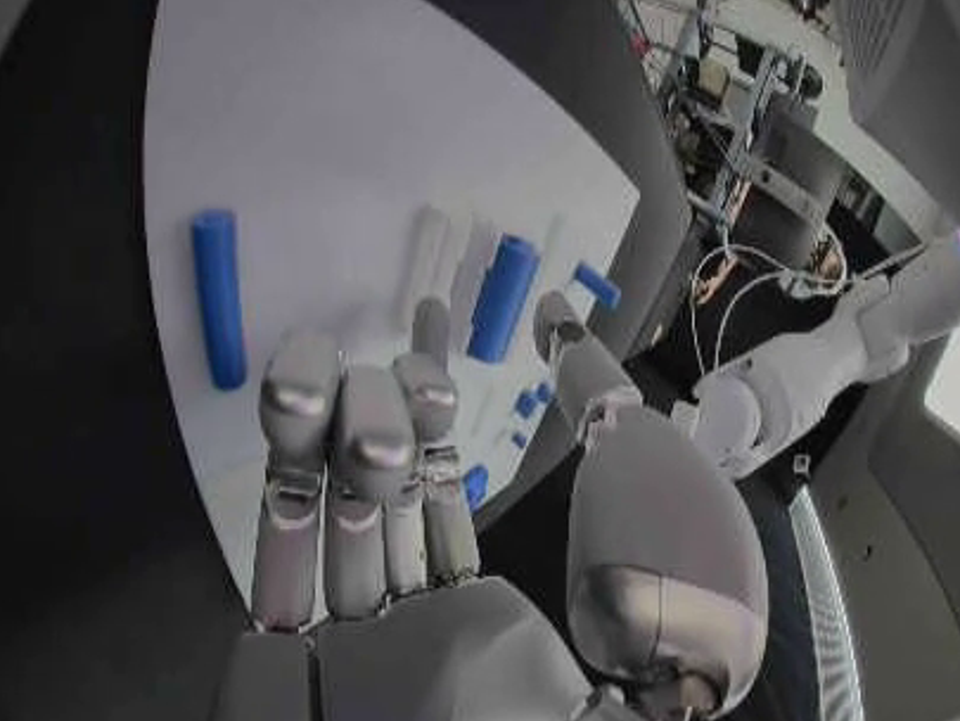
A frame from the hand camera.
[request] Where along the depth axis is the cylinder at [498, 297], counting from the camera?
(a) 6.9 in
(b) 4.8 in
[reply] a
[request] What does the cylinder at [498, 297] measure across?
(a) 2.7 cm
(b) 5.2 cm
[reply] a
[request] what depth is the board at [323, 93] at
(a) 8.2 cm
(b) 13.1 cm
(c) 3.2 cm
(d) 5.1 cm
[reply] a
